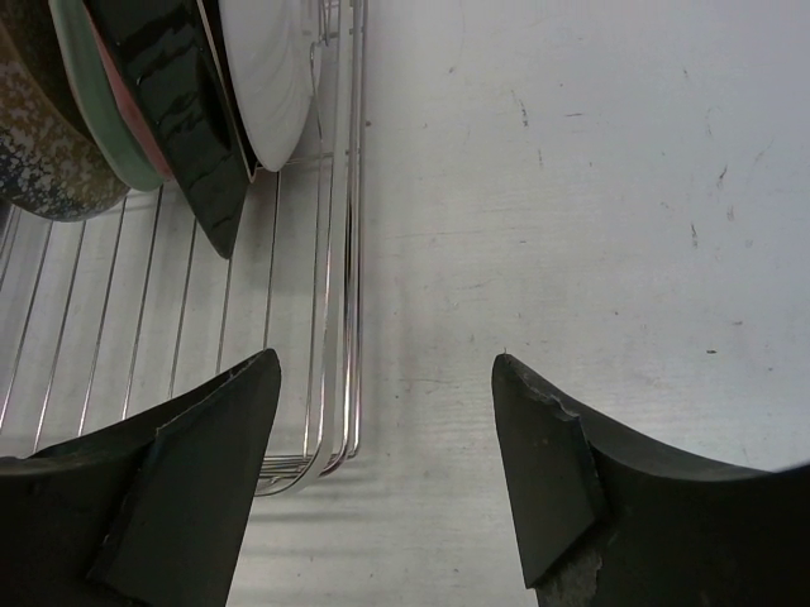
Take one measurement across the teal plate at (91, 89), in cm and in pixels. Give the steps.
Real size ≈ 1.7 cm
Edge pixels: (77, 105), (111, 90)
Size in pixels = √((111 - 77)² + (105 - 90)²) = 37 px
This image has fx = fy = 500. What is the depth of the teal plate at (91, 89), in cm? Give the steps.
Distance from the camera = focal length · real size / size in pixels = 500 · 1.7 / 37 = 23.0 cm
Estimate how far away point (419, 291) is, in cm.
30.9
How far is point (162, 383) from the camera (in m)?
0.326
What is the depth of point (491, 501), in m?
0.261
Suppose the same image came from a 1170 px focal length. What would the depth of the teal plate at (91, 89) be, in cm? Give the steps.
Distance from the camera = focal length · real size / size in pixels = 1170 · 1.7 / 37 = 53.8 cm
